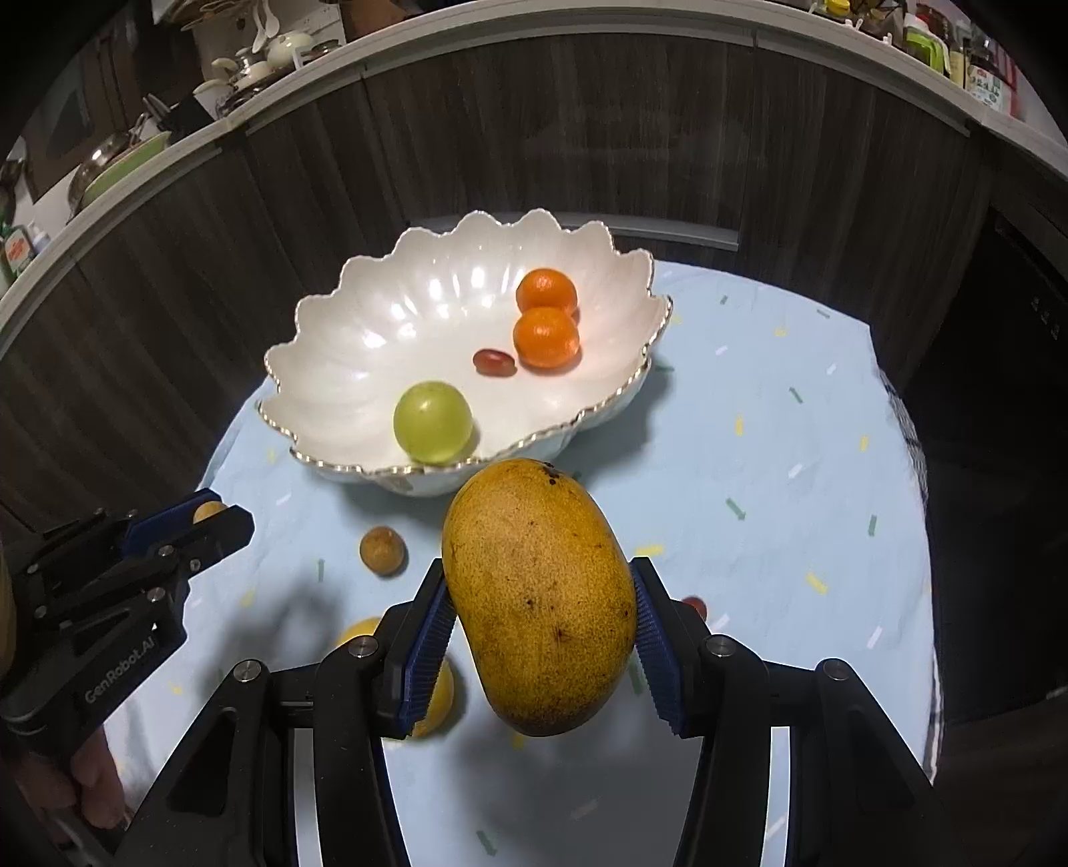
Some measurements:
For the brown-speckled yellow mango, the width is 4.4 centimetres.
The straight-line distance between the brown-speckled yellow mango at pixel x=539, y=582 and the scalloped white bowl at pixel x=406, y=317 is 31.3 centimetres.
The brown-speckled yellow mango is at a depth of 9.2 centimetres.
